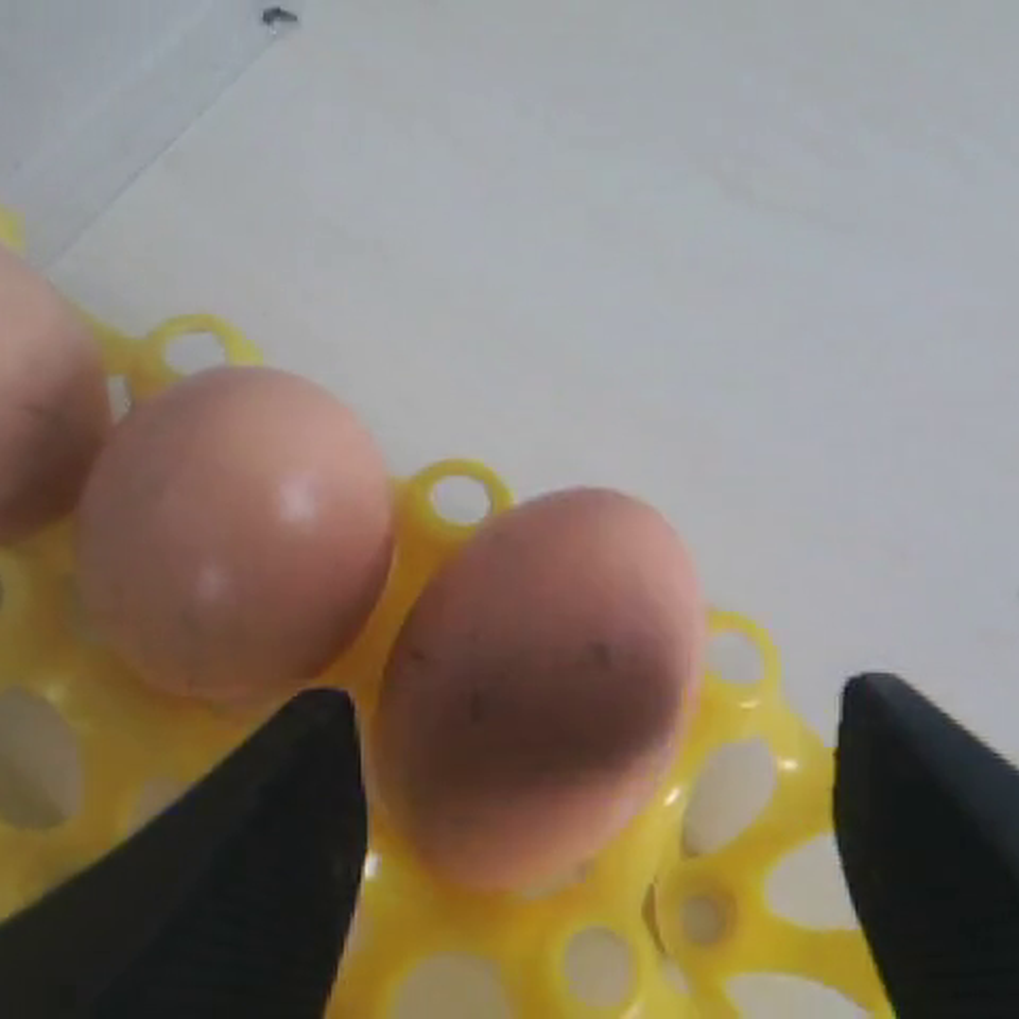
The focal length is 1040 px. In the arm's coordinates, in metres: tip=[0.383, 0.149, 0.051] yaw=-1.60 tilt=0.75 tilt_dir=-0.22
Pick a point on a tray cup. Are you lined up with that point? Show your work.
Tray cup: at (546, 935)
Where the gripper would land, going straight down: (579, 770)
Offset right in the image ≈ 0.002 m
Offset up in the image ≈ -0.019 m
Image right, in the arm's axes = (cos(yaw), sin(yaw)) = (cos(-1.60), sin(-1.60)) = (-0.029, -1.000)
Image up, in the arm's axes = (-sin(yaw), cos(yaw)) = (1.000, -0.029)
Move = offset right · image right + offset up · image up = 0.002 · (-0.029, -1.000) + (-0.019) · (1.000, -0.029) = (-0.019, -0.001) m
Goal = tip + move = (0.383, 0.149) + (-0.019, -0.001) = (0.364, 0.148) m
Distance to move = √((-0.019)² + (-0.001)²) = 0.019 m
Lined up (within 0.02 m)? 0.019 < 0.02, so yes
